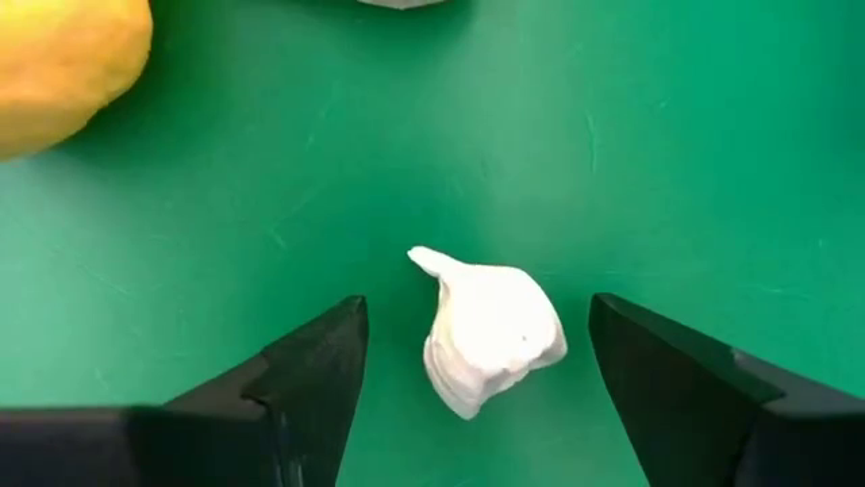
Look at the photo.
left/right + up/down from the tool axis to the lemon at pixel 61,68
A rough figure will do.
Move 3 inches left and 2 inches up to align with the lemon at pixel 61,68.
